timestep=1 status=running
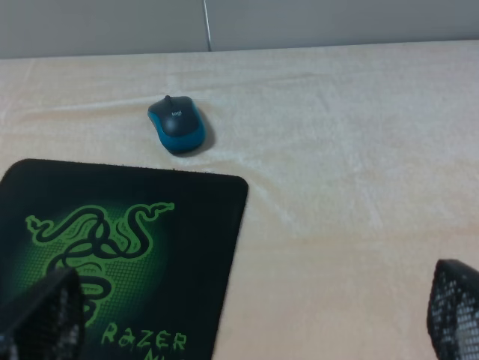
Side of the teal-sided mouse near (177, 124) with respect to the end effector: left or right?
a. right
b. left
b. left
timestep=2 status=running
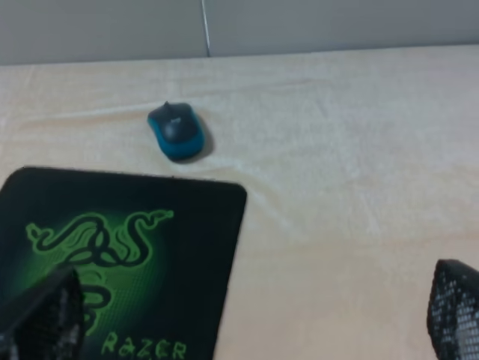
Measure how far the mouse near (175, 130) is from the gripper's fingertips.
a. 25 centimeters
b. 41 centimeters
b. 41 centimeters
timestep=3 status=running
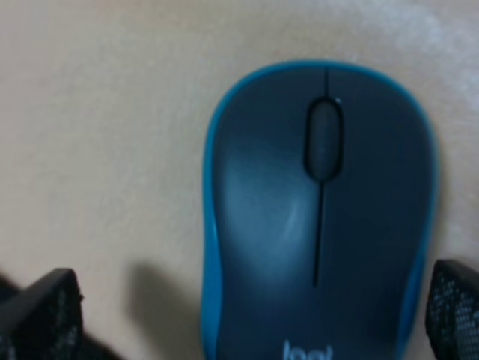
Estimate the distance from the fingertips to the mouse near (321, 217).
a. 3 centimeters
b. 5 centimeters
a. 3 centimeters
